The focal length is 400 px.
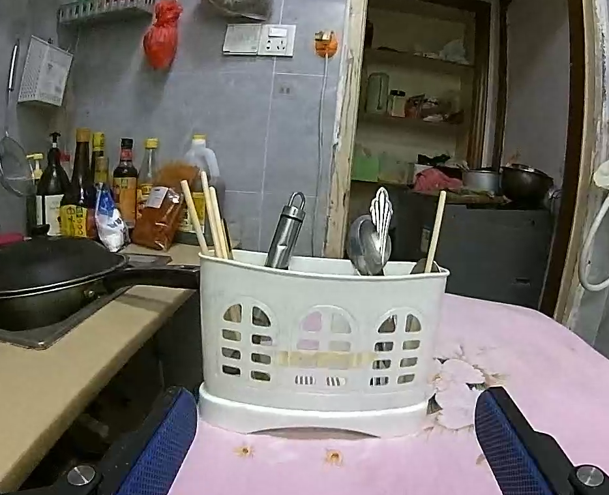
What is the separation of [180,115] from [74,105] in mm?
336

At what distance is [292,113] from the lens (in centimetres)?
91.9

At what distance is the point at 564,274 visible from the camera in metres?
0.991

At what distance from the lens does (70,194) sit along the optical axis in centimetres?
75.6

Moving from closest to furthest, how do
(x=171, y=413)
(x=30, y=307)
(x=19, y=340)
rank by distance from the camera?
(x=171, y=413) → (x=19, y=340) → (x=30, y=307)

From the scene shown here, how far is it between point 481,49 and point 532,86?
57.3cm

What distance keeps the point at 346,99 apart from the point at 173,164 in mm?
435

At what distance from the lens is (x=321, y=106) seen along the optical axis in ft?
3.003

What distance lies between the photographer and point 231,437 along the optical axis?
266mm

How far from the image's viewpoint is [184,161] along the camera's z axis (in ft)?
2.893

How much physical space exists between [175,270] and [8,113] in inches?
26.12

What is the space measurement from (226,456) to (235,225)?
0.763 meters

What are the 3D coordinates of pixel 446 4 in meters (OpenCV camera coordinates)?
(0.789, -1.438, 1.911)

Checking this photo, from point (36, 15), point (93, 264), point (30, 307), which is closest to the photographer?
point (30, 307)

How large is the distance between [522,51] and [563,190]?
1.027 meters

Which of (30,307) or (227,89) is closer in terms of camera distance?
(30,307)

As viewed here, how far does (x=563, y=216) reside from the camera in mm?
1024

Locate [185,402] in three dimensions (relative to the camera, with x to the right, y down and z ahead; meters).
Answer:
(-0.034, 0.042, 0.103)

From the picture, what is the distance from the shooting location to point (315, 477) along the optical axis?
230 millimetres

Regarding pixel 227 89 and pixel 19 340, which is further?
pixel 227 89

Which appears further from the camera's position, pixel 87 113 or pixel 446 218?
pixel 446 218

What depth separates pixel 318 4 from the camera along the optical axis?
0.861 metres

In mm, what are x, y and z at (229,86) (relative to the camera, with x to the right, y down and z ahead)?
(-184, -393, 908)
